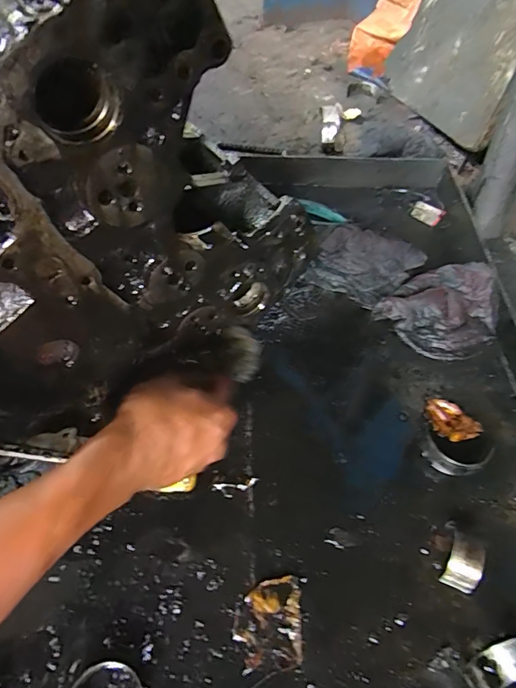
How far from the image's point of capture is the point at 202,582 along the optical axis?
0.398 metres

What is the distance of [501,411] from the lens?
0.520 metres

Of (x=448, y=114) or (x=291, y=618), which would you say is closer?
(x=291, y=618)

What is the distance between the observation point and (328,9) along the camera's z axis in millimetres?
1242

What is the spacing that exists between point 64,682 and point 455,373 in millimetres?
491

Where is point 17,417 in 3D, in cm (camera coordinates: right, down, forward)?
(-19.5, 6.0, 36.7)

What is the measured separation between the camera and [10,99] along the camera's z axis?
21.3 cm

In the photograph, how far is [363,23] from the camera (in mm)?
1126

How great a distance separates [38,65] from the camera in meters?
0.211

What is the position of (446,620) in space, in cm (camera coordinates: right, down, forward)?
(16.2, 23.7, 38.7)

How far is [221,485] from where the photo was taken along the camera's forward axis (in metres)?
0.450

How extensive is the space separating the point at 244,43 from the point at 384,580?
4.242 ft

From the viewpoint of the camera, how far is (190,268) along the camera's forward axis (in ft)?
1.181

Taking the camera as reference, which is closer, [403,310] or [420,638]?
[420,638]

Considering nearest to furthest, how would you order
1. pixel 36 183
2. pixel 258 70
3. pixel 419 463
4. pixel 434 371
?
pixel 36 183
pixel 419 463
pixel 434 371
pixel 258 70

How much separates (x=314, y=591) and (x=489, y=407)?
0.950 feet

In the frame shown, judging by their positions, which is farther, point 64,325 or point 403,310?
point 403,310

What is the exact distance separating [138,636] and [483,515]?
1.101 ft

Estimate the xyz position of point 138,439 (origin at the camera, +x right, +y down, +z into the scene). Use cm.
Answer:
(-7.6, 6.1, 28.7)

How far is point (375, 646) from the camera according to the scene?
14.76 inches

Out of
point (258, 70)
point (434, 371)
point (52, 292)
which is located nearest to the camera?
point (52, 292)

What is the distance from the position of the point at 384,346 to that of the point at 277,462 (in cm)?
20.8

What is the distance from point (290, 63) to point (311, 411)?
98.1cm
